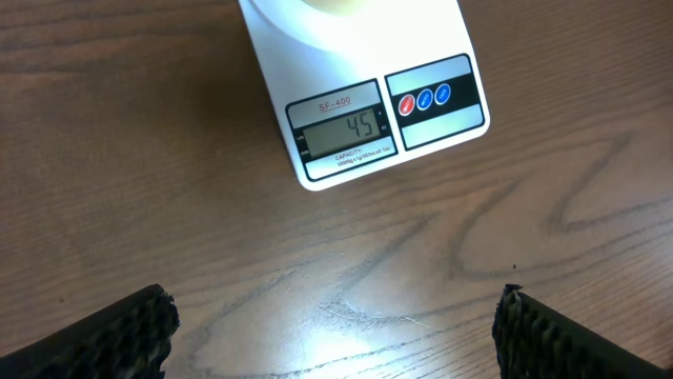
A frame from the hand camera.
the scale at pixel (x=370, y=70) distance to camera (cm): 24
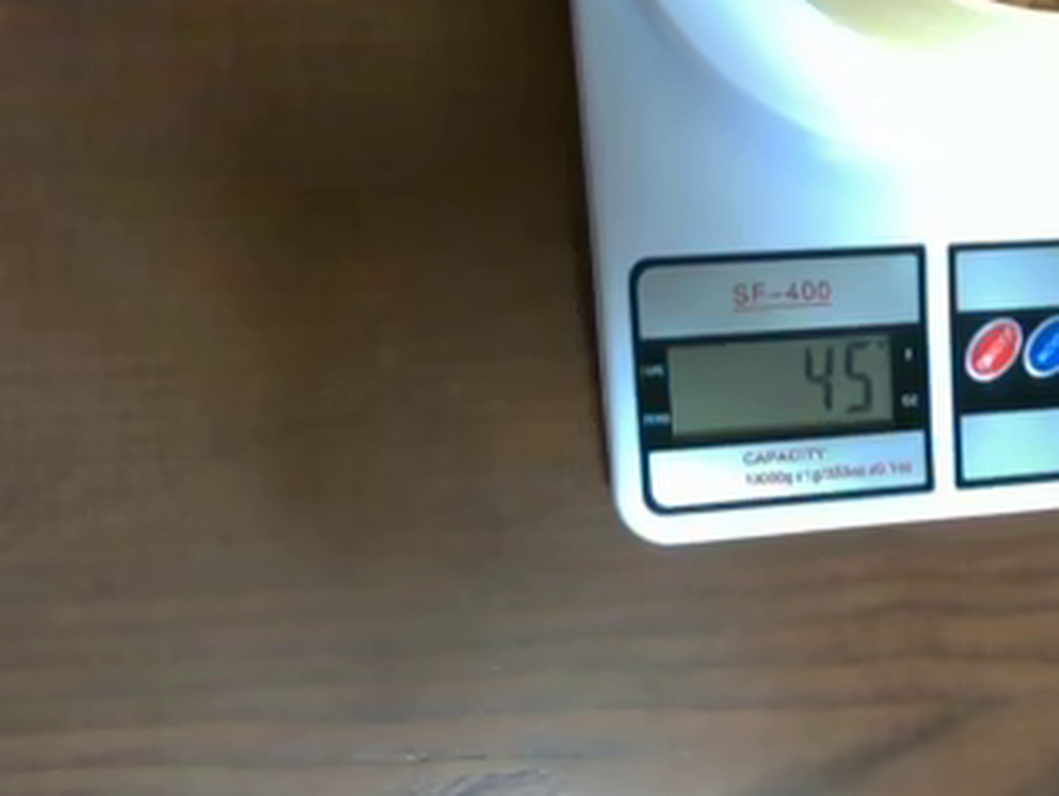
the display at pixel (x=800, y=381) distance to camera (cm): 24
